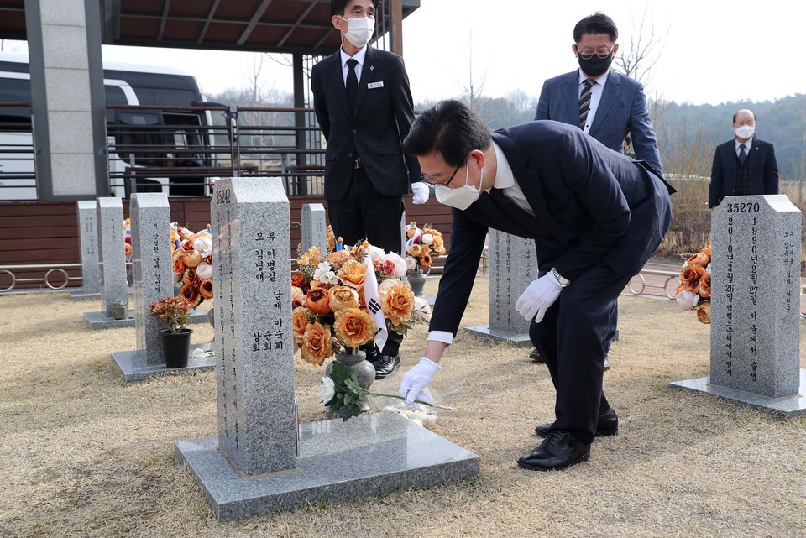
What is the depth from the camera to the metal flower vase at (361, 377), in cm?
318.2
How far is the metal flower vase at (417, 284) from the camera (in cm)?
709.2
